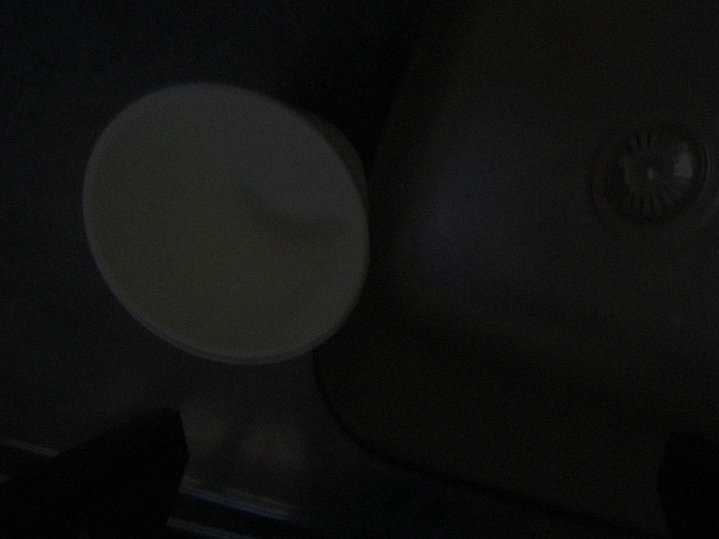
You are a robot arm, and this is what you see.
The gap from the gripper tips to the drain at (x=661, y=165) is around 17.6 centimetres.
